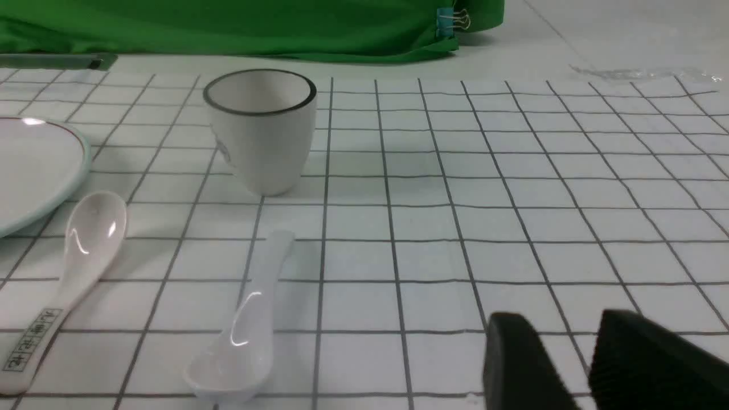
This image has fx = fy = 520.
Query: Could you figure out which of point column 487, row 269 and point column 311, row 354 is farther away?
Result: point column 487, row 269
Query: What is the direct line distance between point column 396, row 177 and point column 204, row 158?
Result: 0.161m
Query: Is point column 525, row 103 nearer the camera than point column 204, row 158 is?
Result: no
Query: What's the depth of point column 113, row 221 in this frame?
Result: 0.333m
Query: Camera distance of point column 396, row 177?
Result: 0.421m
Query: Looking at this photo, what's the depth of point column 198, row 346?
Result: 0.280m
